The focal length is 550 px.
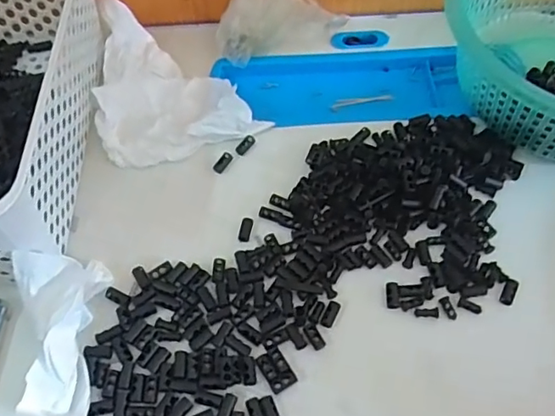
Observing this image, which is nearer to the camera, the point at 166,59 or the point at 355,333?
the point at 355,333

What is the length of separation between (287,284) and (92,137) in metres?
0.227

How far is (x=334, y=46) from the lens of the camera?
1.870ft

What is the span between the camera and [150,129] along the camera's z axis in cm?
48.5

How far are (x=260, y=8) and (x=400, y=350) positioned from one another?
33.8cm

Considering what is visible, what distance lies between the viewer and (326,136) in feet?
1.590

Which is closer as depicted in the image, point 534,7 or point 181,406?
point 181,406

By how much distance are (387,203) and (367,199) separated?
0.016m

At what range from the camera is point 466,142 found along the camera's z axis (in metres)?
0.471

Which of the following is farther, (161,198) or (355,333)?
(161,198)

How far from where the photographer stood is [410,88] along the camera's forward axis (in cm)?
54.7

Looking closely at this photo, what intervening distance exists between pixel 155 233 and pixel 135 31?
22.3 centimetres

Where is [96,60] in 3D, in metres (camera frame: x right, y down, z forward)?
(-0.172, -0.140, 0.522)

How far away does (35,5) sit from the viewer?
1.806 ft

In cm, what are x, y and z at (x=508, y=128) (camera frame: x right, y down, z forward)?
(19.2, -6.6, 45.5)

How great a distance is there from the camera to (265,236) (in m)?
0.431

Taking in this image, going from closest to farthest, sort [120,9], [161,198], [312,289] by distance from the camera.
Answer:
1. [312,289]
2. [161,198]
3. [120,9]

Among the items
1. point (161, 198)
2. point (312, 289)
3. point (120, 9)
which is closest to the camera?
point (312, 289)

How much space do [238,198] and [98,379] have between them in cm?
17.3

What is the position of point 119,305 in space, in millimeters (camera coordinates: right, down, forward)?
(-115, 71, 400)

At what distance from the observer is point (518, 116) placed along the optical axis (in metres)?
0.433

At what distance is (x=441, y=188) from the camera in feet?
1.409

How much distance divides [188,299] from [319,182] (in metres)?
0.141
